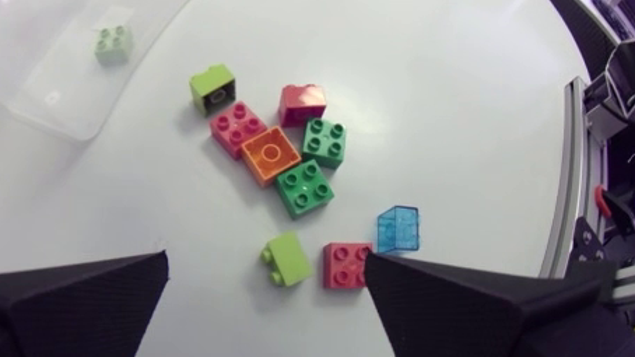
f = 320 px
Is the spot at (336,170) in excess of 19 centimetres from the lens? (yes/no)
Yes
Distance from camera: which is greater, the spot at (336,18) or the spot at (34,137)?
The spot at (336,18)
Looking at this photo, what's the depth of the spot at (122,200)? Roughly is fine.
21 centimetres
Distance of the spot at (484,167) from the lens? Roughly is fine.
29 centimetres
